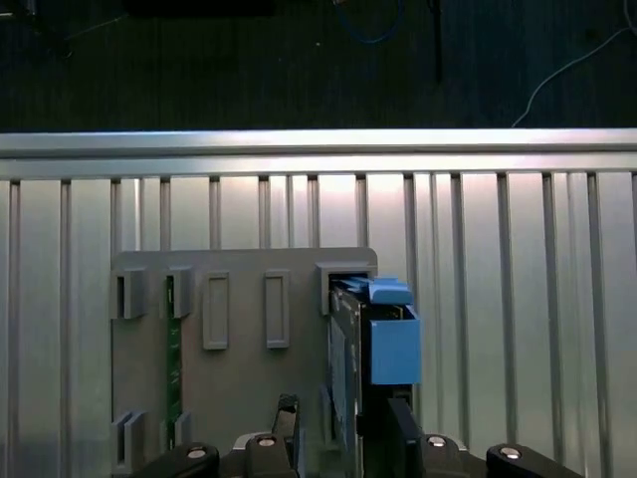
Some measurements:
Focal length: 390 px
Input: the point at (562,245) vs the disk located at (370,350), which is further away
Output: the point at (562,245)
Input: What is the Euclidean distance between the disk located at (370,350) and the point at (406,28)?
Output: 125.2 cm
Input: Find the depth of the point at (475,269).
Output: 32.7 cm
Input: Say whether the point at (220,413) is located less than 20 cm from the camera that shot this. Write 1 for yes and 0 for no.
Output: 0
